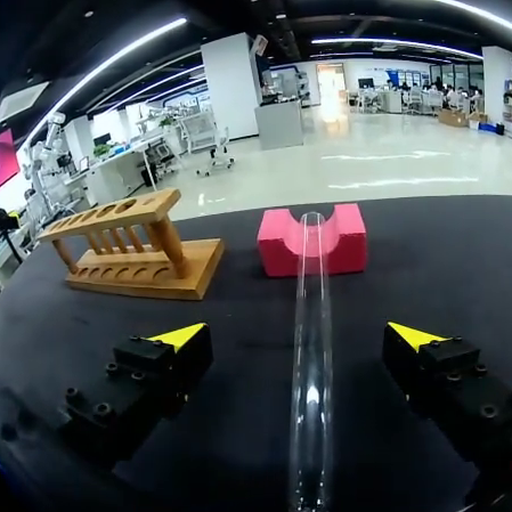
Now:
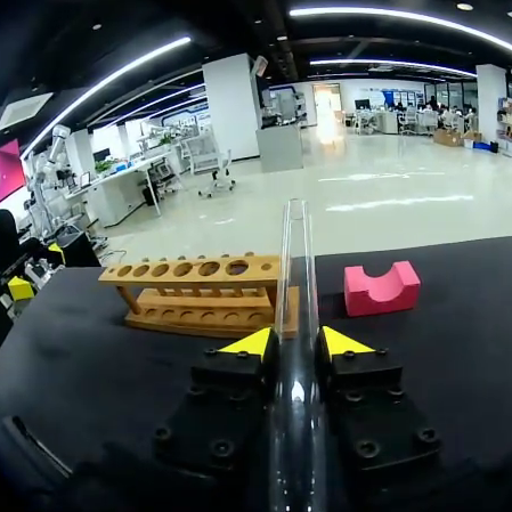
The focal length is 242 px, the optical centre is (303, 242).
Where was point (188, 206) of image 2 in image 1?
[186, 186]
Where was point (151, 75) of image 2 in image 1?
[148, 58]
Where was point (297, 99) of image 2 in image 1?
[299, 79]
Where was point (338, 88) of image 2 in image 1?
[341, 68]
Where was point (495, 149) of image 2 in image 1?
[501, 132]
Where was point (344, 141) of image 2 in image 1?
[348, 120]
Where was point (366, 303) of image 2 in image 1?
[285, 258]
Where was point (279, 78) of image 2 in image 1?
[281, 57]
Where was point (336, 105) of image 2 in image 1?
[340, 84]
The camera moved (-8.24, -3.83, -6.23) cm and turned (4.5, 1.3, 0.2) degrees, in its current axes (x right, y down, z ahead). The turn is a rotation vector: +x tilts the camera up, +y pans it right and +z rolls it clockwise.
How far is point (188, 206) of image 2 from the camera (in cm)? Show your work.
In image 1: (186, 186)
Lens distortion: too large to triangulate
Depth ≈ 292.4 cm
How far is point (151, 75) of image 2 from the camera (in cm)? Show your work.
In image 1: (148, 58)
Lens distortion: too large to triangulate
Depth ≈ 351.7 cm
